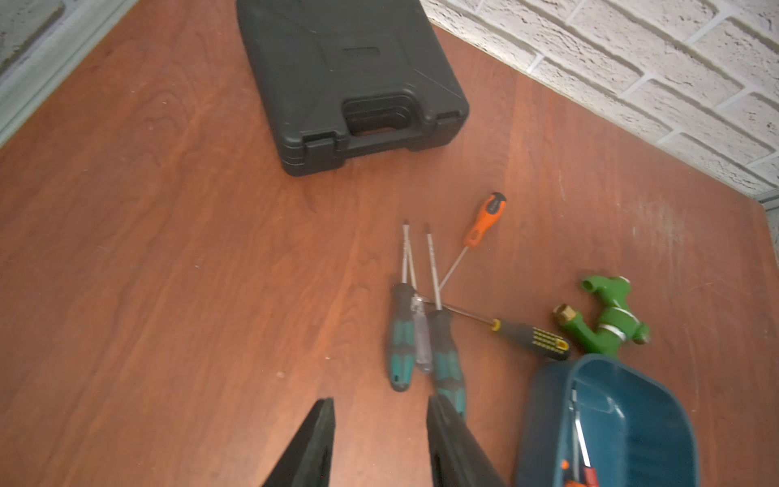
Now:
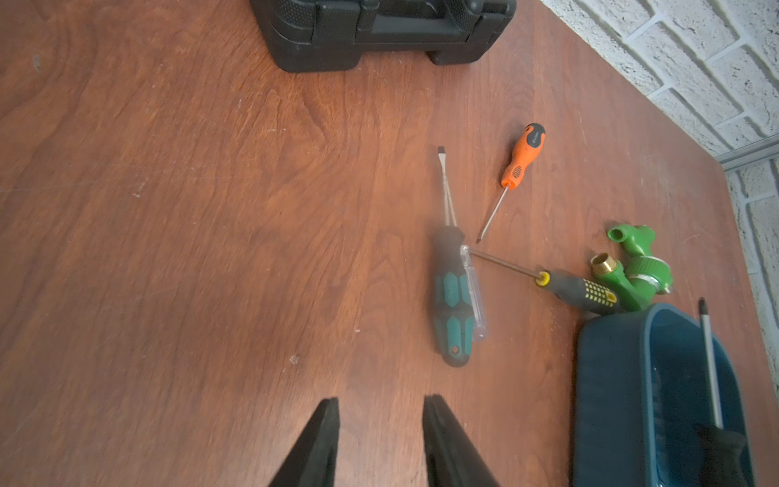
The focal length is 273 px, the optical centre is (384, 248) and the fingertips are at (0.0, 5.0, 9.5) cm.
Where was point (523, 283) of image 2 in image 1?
[477, 327]
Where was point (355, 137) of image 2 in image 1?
[339, 216]
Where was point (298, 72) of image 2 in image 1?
[301, 175]
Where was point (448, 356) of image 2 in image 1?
[392, 383]
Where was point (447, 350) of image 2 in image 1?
[391, 378]
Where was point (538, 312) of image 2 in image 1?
[492, 353]
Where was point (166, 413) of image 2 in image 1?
[201, 400]
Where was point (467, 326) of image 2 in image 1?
[407, 361]
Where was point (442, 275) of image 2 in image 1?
[393, 321]
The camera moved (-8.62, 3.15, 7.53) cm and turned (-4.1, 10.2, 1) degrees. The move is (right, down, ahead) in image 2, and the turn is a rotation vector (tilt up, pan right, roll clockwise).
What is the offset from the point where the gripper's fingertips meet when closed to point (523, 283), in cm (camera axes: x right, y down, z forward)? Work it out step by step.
Match in image 1: (477, 327)
Lens distortion: small
Without the rotation = (477, 327) rotated by (4.1, -10.2, -1) degrees = (425, 302)
Shift in x = 425 - 523 = -98 px
Pixels from centre = 425 - 384 = 41 px
Depth = (focal length * move right - pixels from centre * move ahead) / shift = (273 * (-8.62) - 41 * 7.53) / (-98) = (-2353.26 - 308.73) / (-98) = -2661.99 / (-98) = 27.2 cm
Right of the camera ~ 13.9 cm
Down from the camera ~ 3.3 cm
From the fingertips = (right, down, depth) - fingertips = (13.9, 3.3, 27.2) - (0.0, 5.0, 9.5) = (13.9, -1.7, 17.7) cm
Would closing now pinch that exact spot? no
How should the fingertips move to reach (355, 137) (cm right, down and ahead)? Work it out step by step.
Match in image 1: (339, 216)
Lens distortion: small
Without the rotation = (339, 216) rotated by (4.1, -10.2, -1) degrees = (285, 195)
Shift in x = 285 - 355 = -70 px
Pixels from centre = 285 - 384 = -99 px
Depth = (focal length * move right - pixels from centre * move ahead) / shift = (273 * (-8.62) - (-99) * 7.53) / (-70) = (-2353.26 - (-745.47)) / (-70) = -1607.79 / (-70) = 23.0 cm
Right of the camera ~ -2.4 cm
Down from the camera ~ -8.7 cm
From the fingertips = (right, down, depth) - fingertips = (-2.4, -8.7, 23.0) - (0.0, 5.0, 9.5) = (-2.4, -13.7, 13.5) cm
Would closing now pinch that exact spot? no
